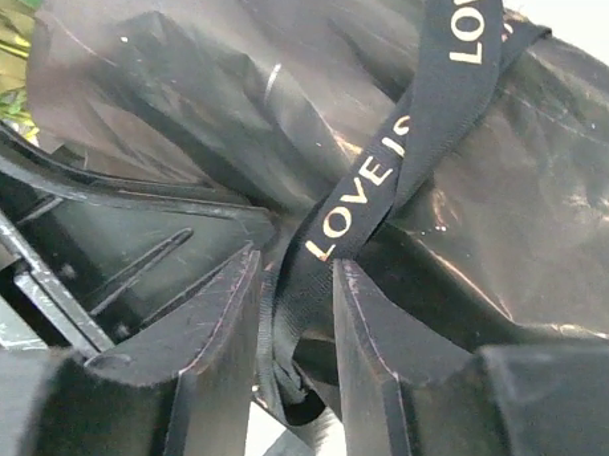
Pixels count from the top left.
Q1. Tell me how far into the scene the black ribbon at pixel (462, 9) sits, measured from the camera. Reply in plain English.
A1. By my estimate, the black ribbon at pixel (462, 9) is 14.9 centimeters from the camera.

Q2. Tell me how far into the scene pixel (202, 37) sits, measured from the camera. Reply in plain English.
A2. By my estimate, pixel (202, 37) is 19.5 centimeters from the camera.

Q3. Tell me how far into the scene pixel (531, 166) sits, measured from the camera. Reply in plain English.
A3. By my estimate, pixel (531, 166) is 16.0 centimeters from the camera.

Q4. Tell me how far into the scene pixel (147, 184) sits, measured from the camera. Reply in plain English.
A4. By my estimate, pixel (147, 184) is 20.8 centimeters from the camera.

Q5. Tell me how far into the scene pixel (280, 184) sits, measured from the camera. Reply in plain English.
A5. By my estimate, pixel (280, 184) is 20.4 centimeters from the camera.

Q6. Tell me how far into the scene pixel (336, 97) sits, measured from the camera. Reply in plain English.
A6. By my estimate, pixel (336, 97) is 17.3 centimeters from the camera.

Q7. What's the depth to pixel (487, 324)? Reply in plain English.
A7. The image puts pixel (487, 324) at a depth of 17.2 centimeters.

